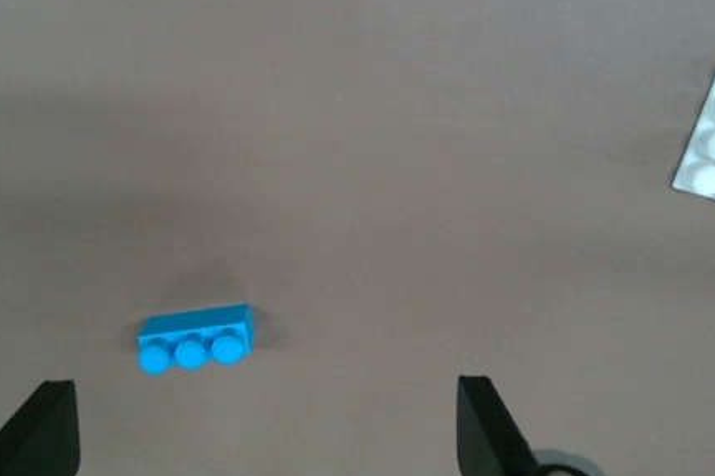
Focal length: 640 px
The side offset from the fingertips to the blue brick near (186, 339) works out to 10 centimetres to the left.
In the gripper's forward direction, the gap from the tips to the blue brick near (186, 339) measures 38 centimetres.
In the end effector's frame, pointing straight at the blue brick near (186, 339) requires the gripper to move down.
